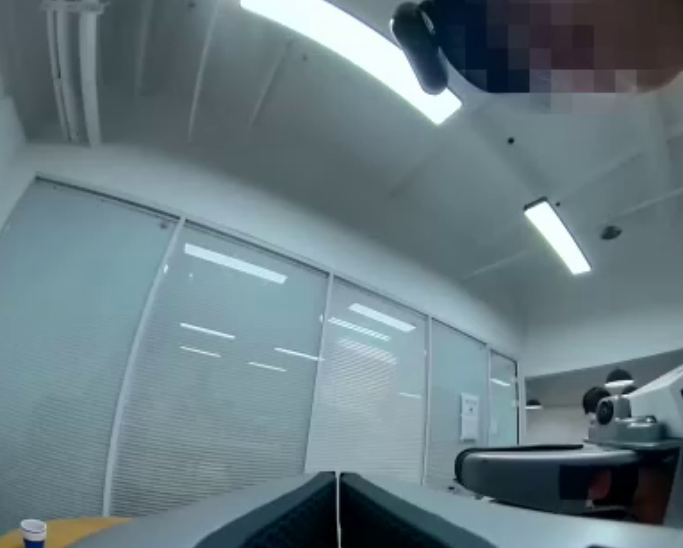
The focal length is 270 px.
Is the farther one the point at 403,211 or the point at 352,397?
the point at 403,211

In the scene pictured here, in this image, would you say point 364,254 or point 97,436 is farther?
point 364,254

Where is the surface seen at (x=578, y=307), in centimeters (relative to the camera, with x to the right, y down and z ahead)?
(344.9, 30.2, 318.8)

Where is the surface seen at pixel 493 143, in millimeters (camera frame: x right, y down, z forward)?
(1392, -1281, 2344)

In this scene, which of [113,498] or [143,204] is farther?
[143,204]

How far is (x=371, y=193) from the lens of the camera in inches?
110.82

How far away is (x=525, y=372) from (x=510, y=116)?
10.727 feet

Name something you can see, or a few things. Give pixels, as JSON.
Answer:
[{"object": "cup", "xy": [32, 538]}]

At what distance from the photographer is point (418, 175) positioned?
8.986 ft

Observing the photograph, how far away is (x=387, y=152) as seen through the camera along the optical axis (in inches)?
102.33

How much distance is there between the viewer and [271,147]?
238.1cm

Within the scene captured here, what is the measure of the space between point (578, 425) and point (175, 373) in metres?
6.122

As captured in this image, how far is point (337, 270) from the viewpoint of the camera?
215.7 centimetres

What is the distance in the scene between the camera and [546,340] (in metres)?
3.320

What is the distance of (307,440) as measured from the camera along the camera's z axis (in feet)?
4.819

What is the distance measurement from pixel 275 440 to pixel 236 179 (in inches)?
74.83

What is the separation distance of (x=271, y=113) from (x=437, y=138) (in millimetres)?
1508

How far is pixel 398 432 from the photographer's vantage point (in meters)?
1.828
